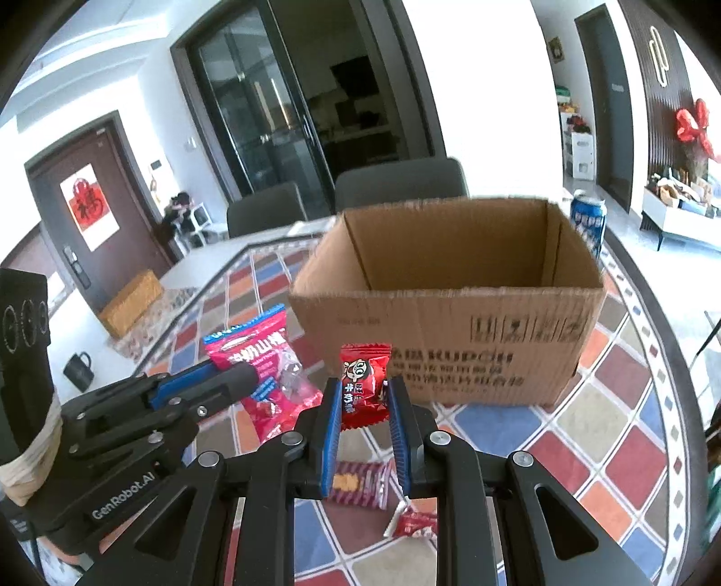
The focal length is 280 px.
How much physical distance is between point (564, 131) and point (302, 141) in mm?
3116

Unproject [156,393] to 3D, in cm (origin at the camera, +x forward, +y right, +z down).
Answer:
(10.9, -10.7, 4.2)

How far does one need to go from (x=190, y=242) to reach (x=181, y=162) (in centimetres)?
68.8

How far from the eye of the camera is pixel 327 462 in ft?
0.238

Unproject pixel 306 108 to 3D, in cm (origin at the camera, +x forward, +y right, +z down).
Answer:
(127.1, -33.7, -116.6)

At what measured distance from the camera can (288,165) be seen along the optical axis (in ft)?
5.275

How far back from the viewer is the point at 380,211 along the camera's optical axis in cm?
28.8

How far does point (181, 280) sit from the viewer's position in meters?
0.811

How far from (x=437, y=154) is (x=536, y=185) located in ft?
1.730

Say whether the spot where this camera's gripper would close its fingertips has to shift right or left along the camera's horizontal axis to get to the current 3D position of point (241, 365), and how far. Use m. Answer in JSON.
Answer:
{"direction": "left", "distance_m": 0.062}

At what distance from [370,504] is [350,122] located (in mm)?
3780

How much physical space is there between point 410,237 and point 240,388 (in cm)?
24.0

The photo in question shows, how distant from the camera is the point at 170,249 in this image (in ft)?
6.319

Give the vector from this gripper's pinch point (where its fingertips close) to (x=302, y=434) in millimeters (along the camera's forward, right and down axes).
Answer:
(-47, -21, 3)

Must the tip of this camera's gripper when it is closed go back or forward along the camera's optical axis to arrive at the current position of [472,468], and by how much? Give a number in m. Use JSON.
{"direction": "back", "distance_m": 0.067}

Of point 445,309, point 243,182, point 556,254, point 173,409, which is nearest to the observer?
point 173,409

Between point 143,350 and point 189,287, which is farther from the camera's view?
point 189,287

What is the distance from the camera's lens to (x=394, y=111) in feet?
4.209

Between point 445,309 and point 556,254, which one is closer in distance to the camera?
point 445,309

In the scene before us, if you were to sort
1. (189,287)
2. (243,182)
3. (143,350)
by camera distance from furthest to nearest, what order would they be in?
(243,182), (189,287), (143,350)

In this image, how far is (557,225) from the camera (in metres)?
0.207

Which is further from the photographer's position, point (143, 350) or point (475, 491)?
point (143, 350)

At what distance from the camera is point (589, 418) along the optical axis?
0.621 ft

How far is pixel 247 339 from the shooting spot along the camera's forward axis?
0.442 ft

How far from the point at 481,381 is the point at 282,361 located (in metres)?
0.161

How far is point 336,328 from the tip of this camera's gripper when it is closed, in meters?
0.092

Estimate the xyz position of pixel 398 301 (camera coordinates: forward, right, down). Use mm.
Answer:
(176, 21, -6)
